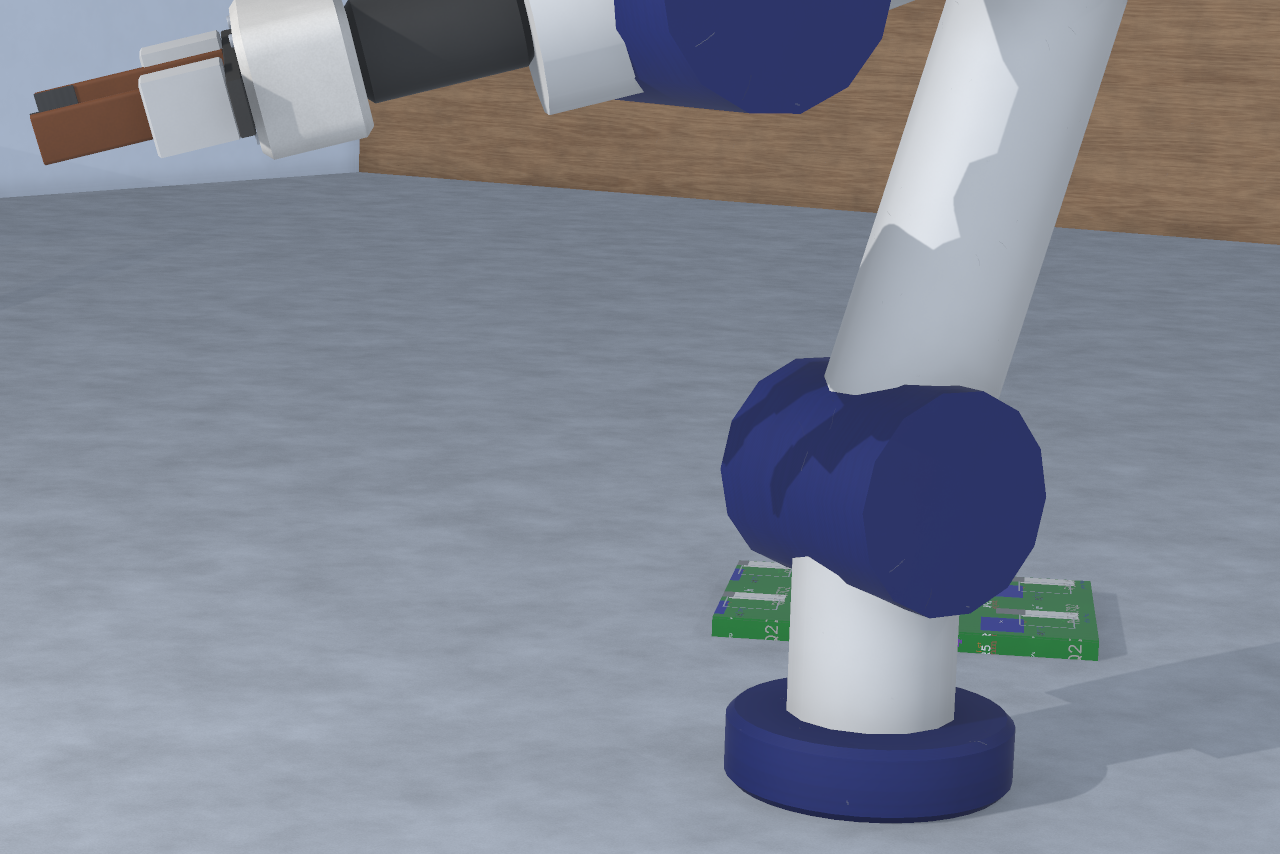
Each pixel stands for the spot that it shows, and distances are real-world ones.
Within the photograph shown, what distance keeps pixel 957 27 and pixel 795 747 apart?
345 millimetres

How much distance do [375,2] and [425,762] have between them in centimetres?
42.7

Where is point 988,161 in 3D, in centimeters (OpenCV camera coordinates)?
(16.1, -12.3, 116.6)

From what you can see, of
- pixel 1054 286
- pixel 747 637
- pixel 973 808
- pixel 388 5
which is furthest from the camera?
pixel 1054 286

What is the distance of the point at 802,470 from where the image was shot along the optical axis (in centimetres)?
117.0

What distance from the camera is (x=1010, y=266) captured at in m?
1.172

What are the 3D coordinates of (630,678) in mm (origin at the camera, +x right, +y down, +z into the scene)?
(-5, 139, 1397)

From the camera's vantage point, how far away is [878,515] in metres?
1.134

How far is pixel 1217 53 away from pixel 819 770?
3.128 meters

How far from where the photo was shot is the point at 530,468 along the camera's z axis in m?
1.996

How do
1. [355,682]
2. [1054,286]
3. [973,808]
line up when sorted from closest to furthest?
[973,808]
[355,682]
[1054,286]

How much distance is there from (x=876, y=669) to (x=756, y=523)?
92mm

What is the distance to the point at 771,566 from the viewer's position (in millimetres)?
1626

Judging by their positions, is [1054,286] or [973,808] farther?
[1054,286]

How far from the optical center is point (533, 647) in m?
1.457

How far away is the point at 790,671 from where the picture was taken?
1213 mm

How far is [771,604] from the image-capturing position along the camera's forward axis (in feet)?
5.004

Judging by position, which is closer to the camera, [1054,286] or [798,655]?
[798,655]

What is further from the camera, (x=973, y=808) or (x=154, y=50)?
(x=973, y=808)

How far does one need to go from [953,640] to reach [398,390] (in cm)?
122.5

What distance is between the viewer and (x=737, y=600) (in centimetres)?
153.3

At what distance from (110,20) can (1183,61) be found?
1.832 metres

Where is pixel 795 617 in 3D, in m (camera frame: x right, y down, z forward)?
(0.074, 0.091, 1.205)
